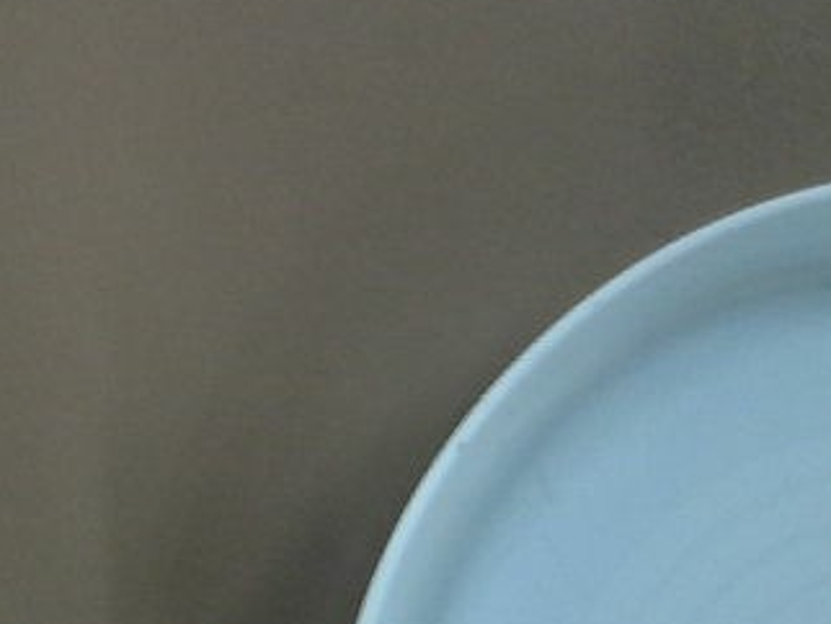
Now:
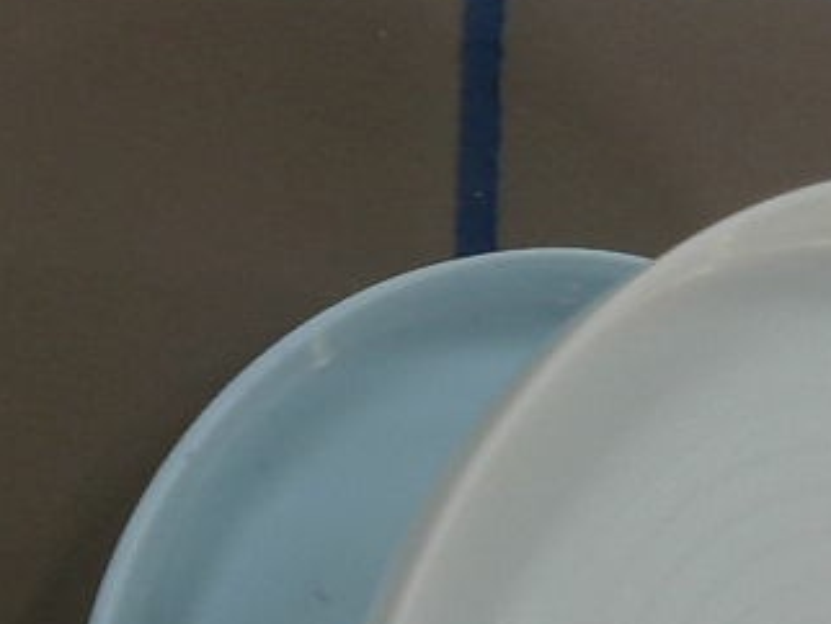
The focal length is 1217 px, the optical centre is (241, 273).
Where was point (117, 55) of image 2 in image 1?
out of view
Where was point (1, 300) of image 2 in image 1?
out of view
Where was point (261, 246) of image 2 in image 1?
out of view
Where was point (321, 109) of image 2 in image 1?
out of view
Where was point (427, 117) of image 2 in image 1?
out of view
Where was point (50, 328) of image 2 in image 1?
out of view
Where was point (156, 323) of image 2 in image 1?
out of view
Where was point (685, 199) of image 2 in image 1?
out of view
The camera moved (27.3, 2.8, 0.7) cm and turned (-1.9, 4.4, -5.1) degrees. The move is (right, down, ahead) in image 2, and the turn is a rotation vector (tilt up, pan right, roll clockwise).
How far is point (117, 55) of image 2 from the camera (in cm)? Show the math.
In image 1: out of view, so can't triangulate
Estimated depth ≈ 23.9 cm
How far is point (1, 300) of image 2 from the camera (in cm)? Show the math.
In image 1: out of view, so can't triangulate
Estimated depth ≈ 23.2 cm
